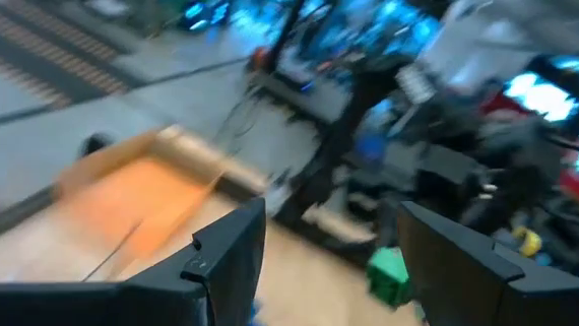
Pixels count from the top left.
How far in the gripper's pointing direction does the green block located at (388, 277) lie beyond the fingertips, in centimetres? 14.0 cm
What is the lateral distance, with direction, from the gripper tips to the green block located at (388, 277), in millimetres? 65 mm to the right
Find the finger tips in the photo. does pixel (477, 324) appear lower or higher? lower
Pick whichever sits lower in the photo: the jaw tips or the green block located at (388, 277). the green block located at (388, 277)
